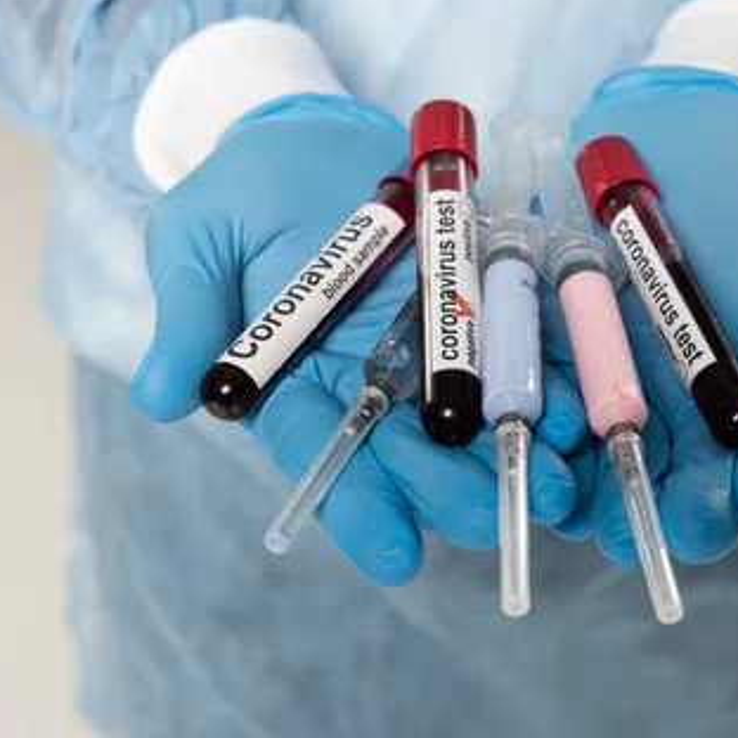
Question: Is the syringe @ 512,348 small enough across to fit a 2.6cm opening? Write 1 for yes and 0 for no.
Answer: 1

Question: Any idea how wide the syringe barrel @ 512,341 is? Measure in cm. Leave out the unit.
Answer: 1.5

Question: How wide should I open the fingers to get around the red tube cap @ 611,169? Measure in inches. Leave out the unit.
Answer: 0.7

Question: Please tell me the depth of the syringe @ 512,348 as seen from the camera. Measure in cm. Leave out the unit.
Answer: 68.2

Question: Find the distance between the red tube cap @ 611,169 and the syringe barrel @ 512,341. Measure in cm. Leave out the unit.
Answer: 7.0

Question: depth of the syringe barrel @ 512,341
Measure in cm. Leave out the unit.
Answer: 68.5

